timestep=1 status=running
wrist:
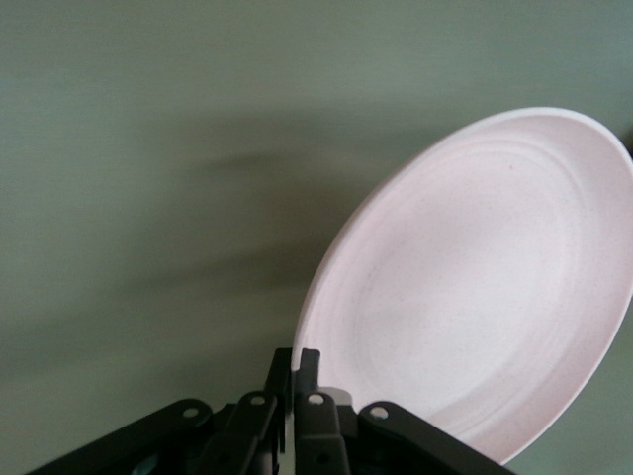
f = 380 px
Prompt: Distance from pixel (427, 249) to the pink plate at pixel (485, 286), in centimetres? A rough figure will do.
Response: 4 cm

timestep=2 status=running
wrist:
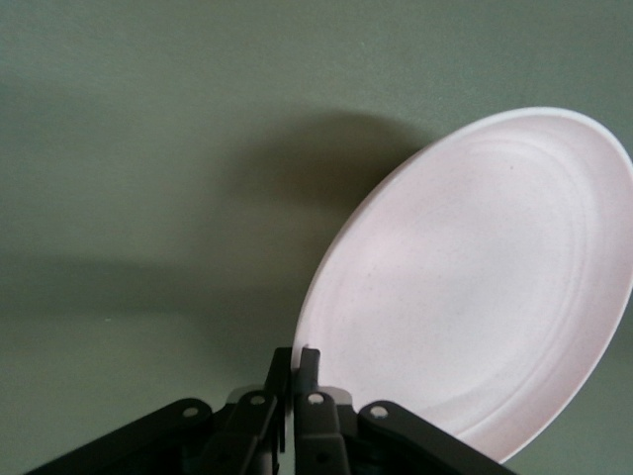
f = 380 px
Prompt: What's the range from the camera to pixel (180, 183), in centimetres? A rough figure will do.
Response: 20 cm

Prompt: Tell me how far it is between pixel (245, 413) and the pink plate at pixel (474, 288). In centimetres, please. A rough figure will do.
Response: 14 cm

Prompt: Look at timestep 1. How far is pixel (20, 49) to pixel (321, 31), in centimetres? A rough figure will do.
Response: 16 cm

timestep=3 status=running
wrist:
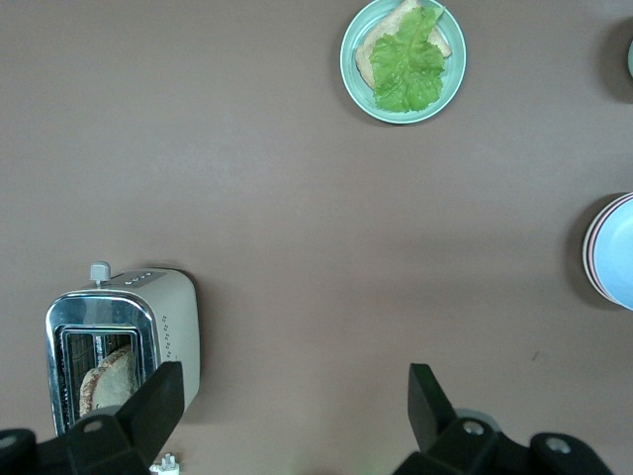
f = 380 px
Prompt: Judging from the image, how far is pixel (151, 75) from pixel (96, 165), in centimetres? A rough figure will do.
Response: 18 cm

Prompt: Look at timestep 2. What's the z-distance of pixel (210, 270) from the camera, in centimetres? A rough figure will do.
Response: 22 cm

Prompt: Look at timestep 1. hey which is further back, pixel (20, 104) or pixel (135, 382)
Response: pixel (135, 382)

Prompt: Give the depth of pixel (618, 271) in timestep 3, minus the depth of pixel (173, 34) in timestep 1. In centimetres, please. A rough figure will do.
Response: 41 cm

